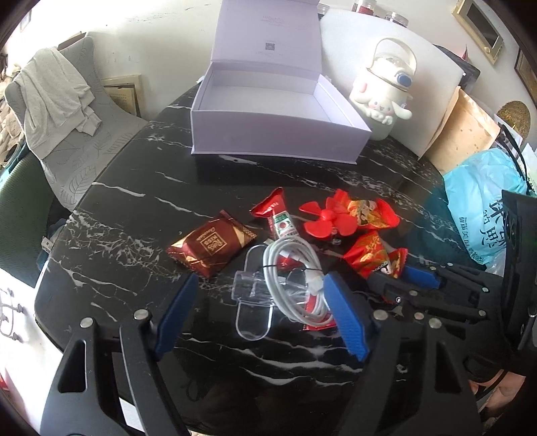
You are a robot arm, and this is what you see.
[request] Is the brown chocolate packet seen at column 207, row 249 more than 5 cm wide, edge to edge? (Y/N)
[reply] N
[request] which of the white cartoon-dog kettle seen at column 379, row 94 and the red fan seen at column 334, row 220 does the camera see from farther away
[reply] the white cartoon-dog kettle
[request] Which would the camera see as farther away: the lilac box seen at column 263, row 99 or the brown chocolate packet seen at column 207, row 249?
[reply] the lilac box
